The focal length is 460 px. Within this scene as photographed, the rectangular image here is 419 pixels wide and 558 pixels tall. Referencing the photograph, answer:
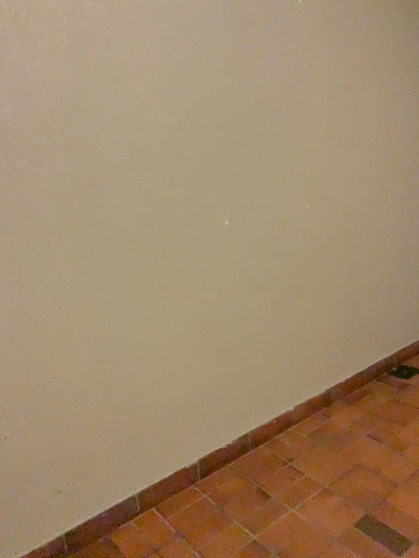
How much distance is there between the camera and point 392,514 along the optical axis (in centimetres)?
175

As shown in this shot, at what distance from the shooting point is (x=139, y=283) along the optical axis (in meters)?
1.72

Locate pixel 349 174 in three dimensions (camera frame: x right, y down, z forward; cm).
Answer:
(72, -50, 236)

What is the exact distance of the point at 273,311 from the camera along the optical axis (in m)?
2.18

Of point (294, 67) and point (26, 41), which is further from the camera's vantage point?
point (294, 67)

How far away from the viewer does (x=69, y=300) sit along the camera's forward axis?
1.56m

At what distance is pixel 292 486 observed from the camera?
1937 millimetres

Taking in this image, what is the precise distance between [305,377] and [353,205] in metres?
0.93

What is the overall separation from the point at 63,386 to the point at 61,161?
0.75 meters

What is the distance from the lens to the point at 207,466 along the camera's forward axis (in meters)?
2.05

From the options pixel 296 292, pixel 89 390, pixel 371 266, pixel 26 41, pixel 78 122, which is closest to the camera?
pixel 26 41

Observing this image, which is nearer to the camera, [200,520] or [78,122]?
[78,122]

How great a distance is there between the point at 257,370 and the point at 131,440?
0.68 metres

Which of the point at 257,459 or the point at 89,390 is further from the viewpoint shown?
the point at 257,459

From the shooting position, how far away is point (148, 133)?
1649mm

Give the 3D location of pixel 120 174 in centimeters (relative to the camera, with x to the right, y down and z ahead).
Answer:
(-31, -34, 160)

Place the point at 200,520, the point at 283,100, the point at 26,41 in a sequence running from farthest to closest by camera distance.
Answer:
1. the point at 283,100
2. the point at 200,520
3. the point at 26,41

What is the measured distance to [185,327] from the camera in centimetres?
189

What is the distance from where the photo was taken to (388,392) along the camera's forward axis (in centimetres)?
257

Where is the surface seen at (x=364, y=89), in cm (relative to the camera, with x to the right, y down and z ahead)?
(79, -93, 235)

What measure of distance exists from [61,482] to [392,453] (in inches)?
56.1

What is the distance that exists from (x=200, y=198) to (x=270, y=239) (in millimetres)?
433

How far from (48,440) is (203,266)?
0.86m
